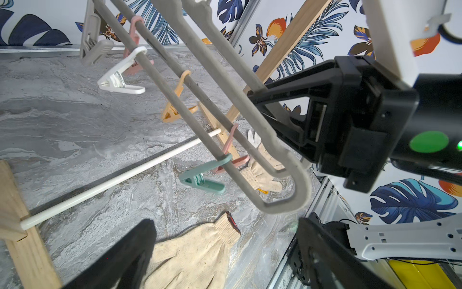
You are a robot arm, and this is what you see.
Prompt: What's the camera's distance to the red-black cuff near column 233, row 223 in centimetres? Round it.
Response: Roughly 41 centimetres.

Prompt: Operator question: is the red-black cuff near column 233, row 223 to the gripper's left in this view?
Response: No.

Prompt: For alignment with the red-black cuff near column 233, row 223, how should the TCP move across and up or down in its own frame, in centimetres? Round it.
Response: Right by 1 centimetre; down by 28 centimetres.

